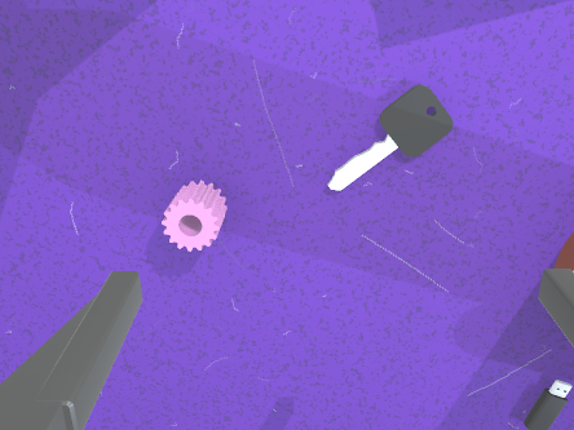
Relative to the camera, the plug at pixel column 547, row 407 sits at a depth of 26.5 cm.
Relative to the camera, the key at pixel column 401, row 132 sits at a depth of 22.2 cm.
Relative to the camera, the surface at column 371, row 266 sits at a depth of 24.9 cm.
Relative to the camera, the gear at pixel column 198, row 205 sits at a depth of 21.7 cm.
